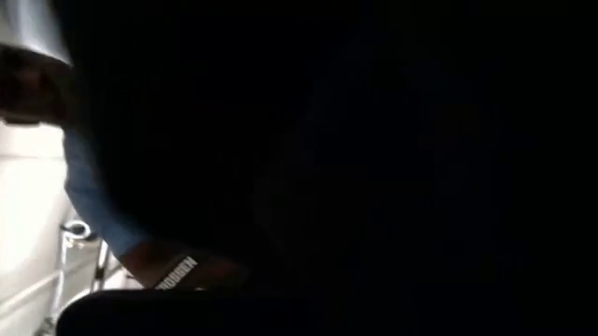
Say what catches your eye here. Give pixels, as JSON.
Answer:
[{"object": "cloth", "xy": [355, 160]}]

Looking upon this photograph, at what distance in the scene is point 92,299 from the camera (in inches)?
1.43
